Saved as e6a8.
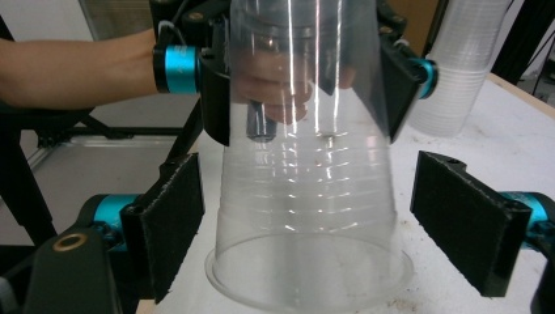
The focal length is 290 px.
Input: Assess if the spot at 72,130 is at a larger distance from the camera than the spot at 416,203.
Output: Yes
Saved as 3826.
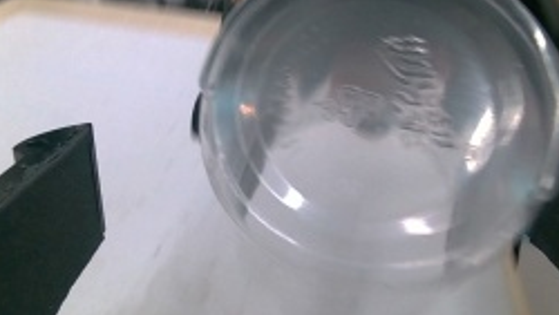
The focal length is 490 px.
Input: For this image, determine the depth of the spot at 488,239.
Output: 10.7 cm
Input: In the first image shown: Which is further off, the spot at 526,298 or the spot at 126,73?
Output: The spot at 126,73
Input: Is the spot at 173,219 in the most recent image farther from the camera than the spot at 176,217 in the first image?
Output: Yes
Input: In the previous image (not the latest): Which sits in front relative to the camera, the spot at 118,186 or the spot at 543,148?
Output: The spot at 543,148
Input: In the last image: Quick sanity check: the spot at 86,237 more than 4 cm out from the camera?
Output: Yes
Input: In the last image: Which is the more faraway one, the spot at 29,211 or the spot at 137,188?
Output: The spot at 137,188
